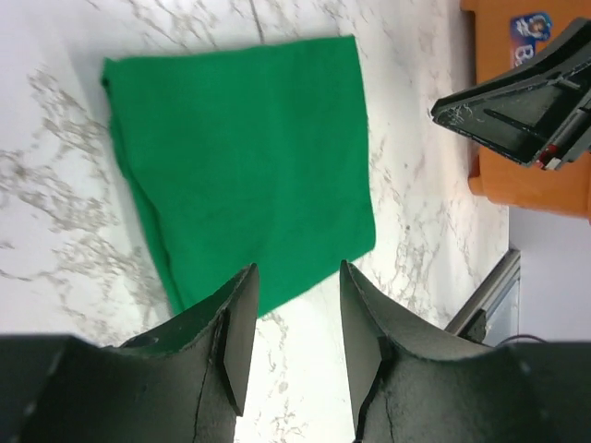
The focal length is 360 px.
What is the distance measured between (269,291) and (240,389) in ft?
0.60

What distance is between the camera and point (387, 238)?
0.44 meters

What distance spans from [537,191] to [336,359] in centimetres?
35.8

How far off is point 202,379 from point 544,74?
0.981 ft

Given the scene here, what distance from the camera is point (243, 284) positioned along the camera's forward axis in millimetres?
114

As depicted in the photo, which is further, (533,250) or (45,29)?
(533,250)

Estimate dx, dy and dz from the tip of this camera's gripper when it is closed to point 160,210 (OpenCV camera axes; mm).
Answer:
(-86, -26, 76)

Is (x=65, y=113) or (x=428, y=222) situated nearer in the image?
(x=65, y=113)

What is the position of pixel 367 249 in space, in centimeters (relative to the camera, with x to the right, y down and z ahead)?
(7.0, 2.8, 37.7)

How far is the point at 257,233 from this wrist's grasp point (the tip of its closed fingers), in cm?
12.8

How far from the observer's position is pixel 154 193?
0.22m

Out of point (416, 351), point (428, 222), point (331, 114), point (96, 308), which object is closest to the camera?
point (416, 351)

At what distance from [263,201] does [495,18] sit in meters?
0.39

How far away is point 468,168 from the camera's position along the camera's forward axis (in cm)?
56.4

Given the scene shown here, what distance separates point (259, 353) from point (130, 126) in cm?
22.3

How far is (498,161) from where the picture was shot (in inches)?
20.34

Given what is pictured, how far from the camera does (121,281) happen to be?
238mm

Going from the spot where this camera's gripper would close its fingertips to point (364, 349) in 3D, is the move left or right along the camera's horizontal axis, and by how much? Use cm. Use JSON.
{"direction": "right", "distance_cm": 1.7}

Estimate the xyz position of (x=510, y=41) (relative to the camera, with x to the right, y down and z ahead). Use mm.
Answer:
(257, -222, 438)

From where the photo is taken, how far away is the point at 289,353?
35.9 cm

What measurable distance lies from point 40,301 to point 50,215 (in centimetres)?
5.1

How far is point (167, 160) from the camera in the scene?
225 mm

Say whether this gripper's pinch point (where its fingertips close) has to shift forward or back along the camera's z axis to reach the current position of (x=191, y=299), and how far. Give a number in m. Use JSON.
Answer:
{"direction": "forward", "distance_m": 0.097}

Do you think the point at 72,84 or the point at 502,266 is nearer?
the point at 72,84

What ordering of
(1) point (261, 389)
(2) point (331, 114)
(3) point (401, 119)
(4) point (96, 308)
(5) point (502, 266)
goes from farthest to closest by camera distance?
(5) point (502, 266) → (3) point (401, 119) → (1) point (261, 389) → (2) point (331, 114) → (4) point (96, 308)

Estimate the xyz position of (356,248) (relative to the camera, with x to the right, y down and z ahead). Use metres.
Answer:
(0.056, 0.026, 0.362)

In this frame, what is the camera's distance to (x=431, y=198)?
0.50 m
